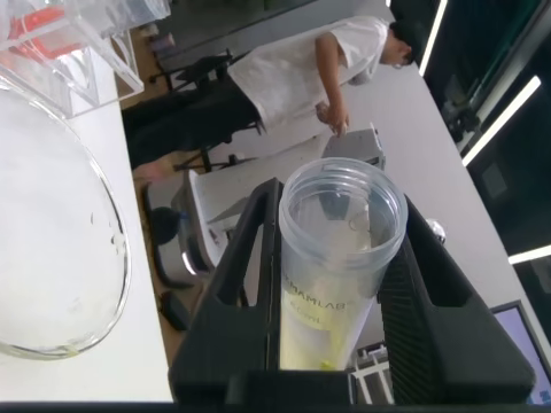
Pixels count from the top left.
deeper object, the point at (x=189, y=46) vs the point at (x=285, y=156) ... point at (x=189, y=46)
d(the point at (x=536, y=29), the point at (x=224, y=59)) (metres) ... 2.4
the point at (x=224, y=59) depth estimate (metres) ... 2.4
depth excess of the point at (x=536, y=213) over the point at (x=123, y=243) (metres) ... 4.0
the point at (x=189, y=46) / the point at (x=285, y=156) distance (metres) ... 1.7
